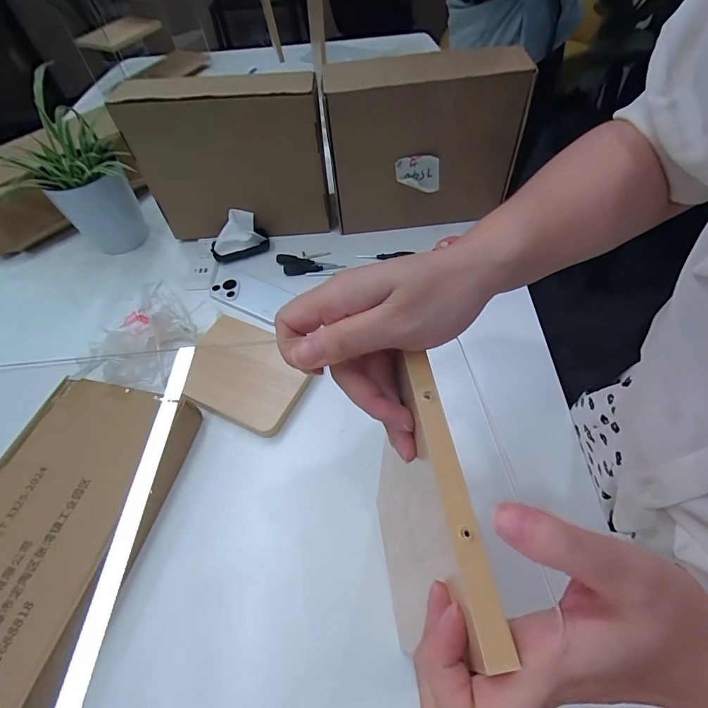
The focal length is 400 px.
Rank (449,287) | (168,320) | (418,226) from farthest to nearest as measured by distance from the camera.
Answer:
(418,226) > (168,320) > (449,287)

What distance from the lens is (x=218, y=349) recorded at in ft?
2.028

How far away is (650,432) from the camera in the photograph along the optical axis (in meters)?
0.278

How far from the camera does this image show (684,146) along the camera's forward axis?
0.242 meters

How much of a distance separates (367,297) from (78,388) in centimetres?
54.2

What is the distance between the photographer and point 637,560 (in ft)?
0.476

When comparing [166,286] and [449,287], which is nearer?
[449,287]

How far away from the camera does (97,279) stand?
77.8cm

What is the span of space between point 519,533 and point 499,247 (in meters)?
0.138

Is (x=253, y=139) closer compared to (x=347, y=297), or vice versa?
(x=347, y=297)

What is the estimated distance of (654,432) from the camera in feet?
0.905

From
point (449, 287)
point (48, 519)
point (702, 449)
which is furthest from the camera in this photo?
point (48, 519)

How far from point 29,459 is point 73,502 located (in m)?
0.100

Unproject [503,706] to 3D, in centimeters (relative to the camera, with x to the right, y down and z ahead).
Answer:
(5.2, 12.2, 13.7)

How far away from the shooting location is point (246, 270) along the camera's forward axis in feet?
2.452

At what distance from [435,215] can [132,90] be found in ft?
1.880

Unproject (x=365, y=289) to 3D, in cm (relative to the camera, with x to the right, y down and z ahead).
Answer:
(0.6, -3.1, 19.1)

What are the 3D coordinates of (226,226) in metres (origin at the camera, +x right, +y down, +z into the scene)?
(-0.252, -0.252, 0.786)

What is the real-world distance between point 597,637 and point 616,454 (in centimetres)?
27.0

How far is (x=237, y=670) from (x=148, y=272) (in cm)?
66.7

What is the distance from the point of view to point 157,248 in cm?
85.7

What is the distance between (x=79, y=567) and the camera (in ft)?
1.400

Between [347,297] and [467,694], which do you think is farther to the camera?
[347,297]
